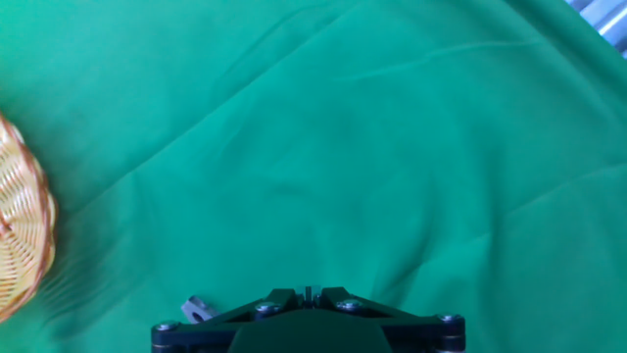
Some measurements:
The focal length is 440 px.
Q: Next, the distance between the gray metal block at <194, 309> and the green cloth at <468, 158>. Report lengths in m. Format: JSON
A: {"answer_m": 0.225}
